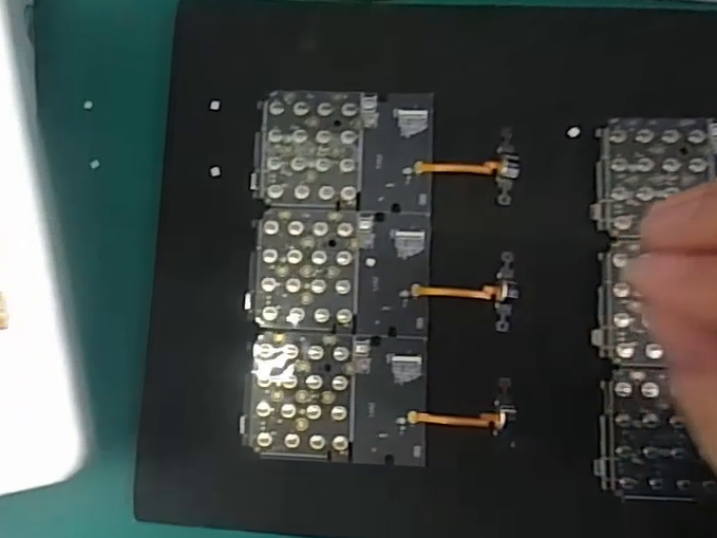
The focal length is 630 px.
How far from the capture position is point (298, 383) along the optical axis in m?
0.278

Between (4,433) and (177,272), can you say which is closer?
(4,433)

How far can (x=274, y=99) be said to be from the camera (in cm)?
29.0

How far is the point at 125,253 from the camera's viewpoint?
30.1 centimetres

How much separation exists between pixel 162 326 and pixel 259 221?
0.069 metres

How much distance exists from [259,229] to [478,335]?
108 millimetres

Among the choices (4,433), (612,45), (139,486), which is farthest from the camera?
(612,45)

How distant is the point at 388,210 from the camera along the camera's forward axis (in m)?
0.290

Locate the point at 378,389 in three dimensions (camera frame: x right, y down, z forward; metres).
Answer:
(0.008, 0.053, 0.280)

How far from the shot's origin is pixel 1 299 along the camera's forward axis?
173 mm

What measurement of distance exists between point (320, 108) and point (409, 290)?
0.303ft

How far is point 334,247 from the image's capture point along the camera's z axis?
0.286m

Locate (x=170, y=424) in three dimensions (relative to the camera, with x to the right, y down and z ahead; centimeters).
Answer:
(-9.0, 7.5, 28.9)

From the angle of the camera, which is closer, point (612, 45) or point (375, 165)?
point (375, 165)

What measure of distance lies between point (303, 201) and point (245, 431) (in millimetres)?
107

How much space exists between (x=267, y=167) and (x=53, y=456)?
0.164m

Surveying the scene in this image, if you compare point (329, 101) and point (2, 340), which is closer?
point (2, 340)

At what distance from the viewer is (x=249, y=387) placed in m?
0.275

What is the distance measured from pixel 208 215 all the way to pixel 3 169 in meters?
0.133

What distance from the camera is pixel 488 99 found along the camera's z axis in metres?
0.717

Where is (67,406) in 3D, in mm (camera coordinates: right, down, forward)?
(-82, 39, 167)

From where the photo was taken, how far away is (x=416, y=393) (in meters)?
0.282

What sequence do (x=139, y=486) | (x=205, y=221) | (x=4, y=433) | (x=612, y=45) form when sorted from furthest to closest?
(x=612, y=45), (x=205, y=221), (x=139, y=486), (x=4, y=433)
